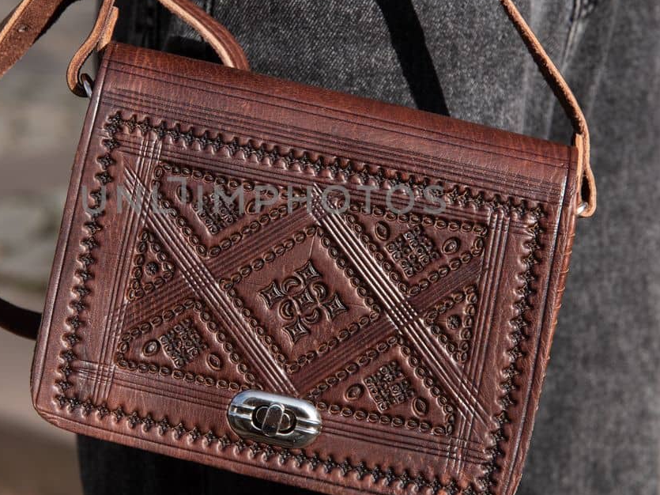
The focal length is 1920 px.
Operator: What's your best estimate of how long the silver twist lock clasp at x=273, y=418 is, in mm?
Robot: Probably 42 mm.
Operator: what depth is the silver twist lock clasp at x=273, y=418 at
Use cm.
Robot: 85 cm or so.
